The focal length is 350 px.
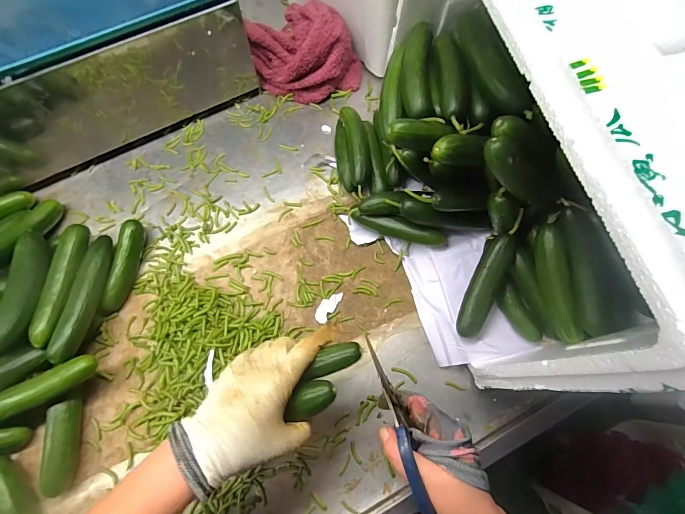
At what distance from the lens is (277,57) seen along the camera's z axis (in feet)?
1.75

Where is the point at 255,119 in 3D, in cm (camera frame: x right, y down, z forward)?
(-13.8, -21.9, 55.6)

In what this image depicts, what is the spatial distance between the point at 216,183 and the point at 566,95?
0.44 meters

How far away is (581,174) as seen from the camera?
0.21 m

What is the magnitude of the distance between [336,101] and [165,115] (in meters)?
0.27

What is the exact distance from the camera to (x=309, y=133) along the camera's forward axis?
0.55 metres

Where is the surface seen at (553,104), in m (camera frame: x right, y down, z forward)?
(0.132, -0.096, 0.218)

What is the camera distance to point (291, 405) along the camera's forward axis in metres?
0.31

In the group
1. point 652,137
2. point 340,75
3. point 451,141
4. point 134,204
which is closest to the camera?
point 652,137

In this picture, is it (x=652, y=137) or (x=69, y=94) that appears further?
(x=69, y=94)

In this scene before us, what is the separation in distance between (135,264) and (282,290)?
0.20m

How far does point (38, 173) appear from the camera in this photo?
1.647 feet

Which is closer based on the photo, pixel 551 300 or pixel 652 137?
pixel 652 137

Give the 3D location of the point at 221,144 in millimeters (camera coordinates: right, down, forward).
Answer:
(-187, -174, 539)

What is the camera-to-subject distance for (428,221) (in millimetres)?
428

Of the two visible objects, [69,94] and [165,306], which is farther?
[69,94]

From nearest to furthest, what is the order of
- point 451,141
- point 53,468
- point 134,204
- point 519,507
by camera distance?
point 451,141 < point 53,468 < point 134,204 < point 519,507

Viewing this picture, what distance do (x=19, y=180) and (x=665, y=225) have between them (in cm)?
69.6

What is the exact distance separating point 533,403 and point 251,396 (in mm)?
340

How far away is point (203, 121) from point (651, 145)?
550 mm

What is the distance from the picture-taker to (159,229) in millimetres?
489

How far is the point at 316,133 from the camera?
21.81 inches

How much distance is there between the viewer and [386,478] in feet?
1.30
